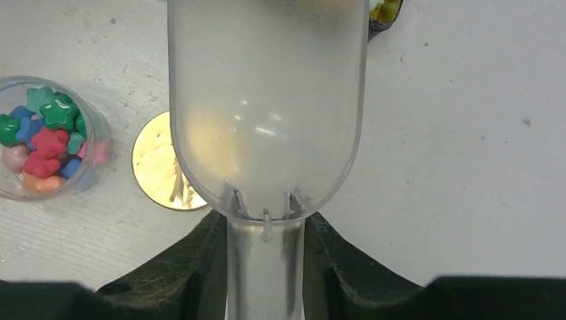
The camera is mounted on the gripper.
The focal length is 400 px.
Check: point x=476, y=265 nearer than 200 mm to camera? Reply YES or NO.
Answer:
NO
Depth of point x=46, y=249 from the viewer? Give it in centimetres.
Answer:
29.9 cm
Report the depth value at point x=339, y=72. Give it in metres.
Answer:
0.119 m
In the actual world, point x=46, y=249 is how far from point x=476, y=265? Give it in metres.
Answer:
0.377 m
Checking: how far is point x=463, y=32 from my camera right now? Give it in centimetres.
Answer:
38.7 cm
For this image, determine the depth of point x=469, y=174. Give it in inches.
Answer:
14.9 in
